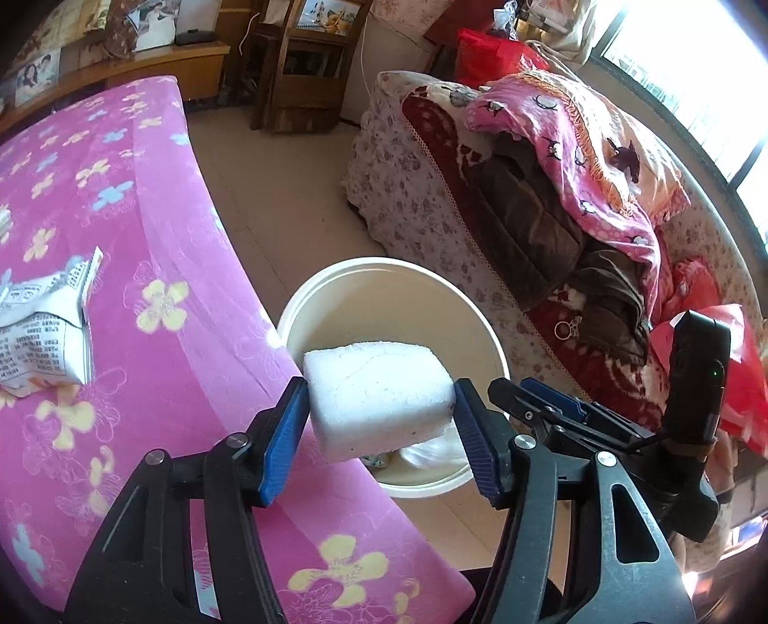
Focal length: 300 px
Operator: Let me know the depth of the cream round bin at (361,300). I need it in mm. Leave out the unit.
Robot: 384
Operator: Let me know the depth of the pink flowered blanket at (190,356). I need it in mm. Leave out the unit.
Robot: 137
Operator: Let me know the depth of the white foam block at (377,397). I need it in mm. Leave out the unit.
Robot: 113
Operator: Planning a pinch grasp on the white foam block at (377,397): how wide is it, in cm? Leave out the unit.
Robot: 5.9
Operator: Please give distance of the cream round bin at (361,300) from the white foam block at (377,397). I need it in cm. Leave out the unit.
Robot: 27.7
